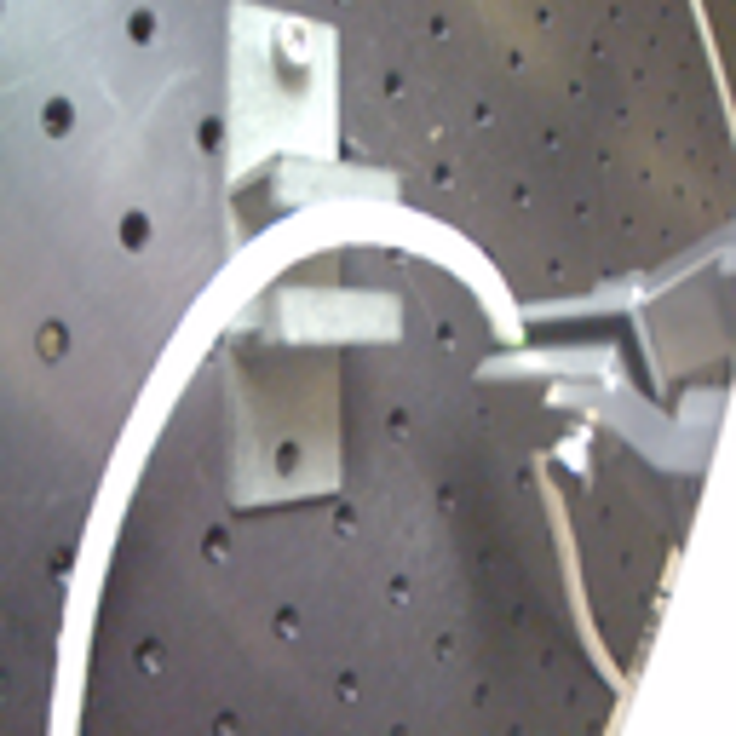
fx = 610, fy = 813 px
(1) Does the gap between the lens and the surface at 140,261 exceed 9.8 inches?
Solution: No
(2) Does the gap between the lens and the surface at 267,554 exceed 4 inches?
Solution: Yes
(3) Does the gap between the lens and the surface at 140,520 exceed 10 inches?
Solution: No
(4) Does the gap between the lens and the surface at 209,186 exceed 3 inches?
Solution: Yes
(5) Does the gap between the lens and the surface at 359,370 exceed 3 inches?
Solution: Yes
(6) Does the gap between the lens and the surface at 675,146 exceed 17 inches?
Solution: No
